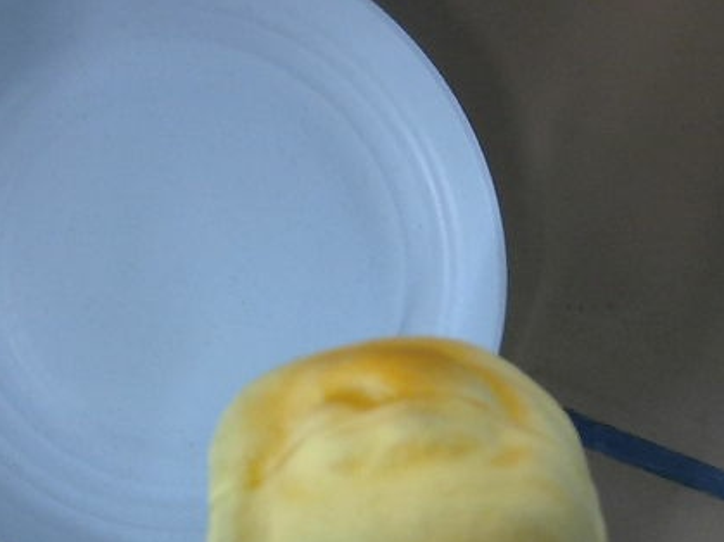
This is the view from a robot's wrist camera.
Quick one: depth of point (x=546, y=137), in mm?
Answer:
Approx. 260 mm.
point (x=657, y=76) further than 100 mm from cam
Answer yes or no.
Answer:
Yes.
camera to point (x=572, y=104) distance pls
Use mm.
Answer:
Approx. 259 mm.
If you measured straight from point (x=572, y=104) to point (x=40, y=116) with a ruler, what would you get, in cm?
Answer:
Approx. 16.5 cm.
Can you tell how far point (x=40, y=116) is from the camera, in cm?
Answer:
Approx. 24.4 cm.
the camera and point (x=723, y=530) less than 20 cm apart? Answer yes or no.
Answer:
No.
